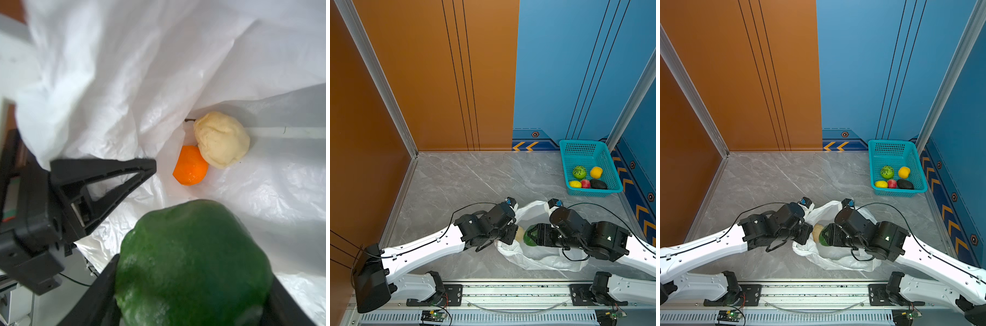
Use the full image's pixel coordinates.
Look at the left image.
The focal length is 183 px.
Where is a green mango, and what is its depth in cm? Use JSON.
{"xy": [194, 254], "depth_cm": 6.8}
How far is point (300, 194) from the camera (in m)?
0.237
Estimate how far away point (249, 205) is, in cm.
27.0
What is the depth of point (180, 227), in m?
0.076
